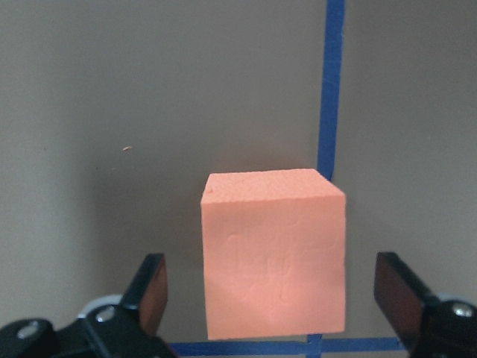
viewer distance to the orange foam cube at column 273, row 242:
14 centimetres
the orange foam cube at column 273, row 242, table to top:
6 centimetres
